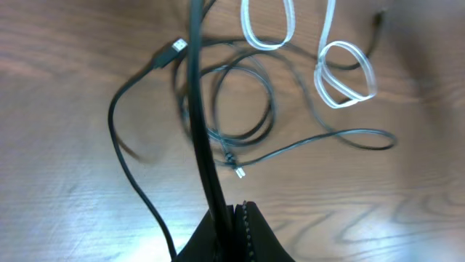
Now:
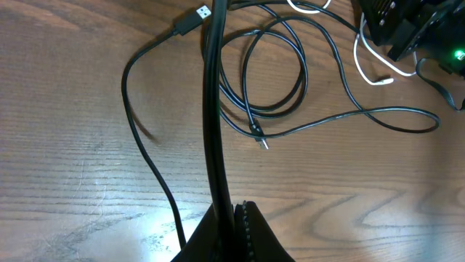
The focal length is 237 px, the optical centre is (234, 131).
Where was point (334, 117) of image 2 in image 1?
[303, 141]
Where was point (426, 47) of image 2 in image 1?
moved
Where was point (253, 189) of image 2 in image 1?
hidden
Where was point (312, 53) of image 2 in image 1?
[278, 83]
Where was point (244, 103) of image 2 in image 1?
[217, 134]
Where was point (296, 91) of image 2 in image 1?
[265, 118]
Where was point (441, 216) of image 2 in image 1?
[415, 224]
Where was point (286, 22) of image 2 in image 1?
[252, 56]
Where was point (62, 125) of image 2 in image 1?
[36, 170]
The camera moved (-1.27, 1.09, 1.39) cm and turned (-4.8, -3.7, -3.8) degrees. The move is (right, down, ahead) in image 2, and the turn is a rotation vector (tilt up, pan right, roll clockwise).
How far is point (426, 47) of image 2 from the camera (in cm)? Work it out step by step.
Same point in image 1: it moved, so can't triangulate
Depth ≈ 26.1 cm
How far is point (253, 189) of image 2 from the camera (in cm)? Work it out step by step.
Same point in image 1: hidden, so can't triangulate
Depth ≈ 29.7 cm
